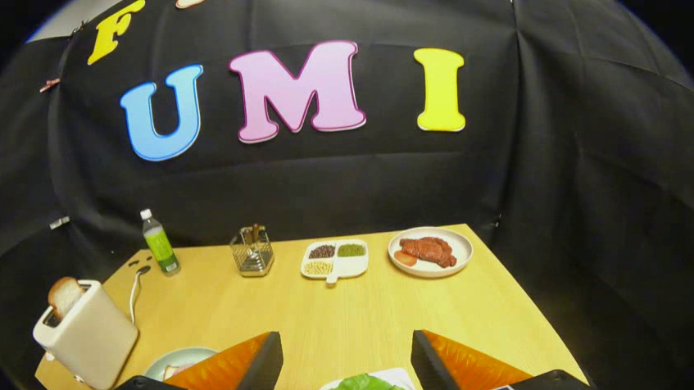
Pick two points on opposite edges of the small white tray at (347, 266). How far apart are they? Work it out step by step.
Real size: about 16.3 cm
Edge pixels: (300, 265), (368, 260)
Size in the image = sqrt((368 - 300)^2 + (265 - 260)^2) = 68 px
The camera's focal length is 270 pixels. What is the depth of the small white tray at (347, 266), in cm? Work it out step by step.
Distance from the camera = focal length * real size / size in the image = 270 * 16.3 / 68 = 64.7 cm
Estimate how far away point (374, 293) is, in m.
0.52
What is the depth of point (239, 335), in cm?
43.1
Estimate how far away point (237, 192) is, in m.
0.76
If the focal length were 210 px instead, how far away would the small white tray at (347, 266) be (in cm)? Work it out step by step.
Distance from the camera = focal length * real size / size in the image = 210 * 16.3 / 68 = 50.3 cm
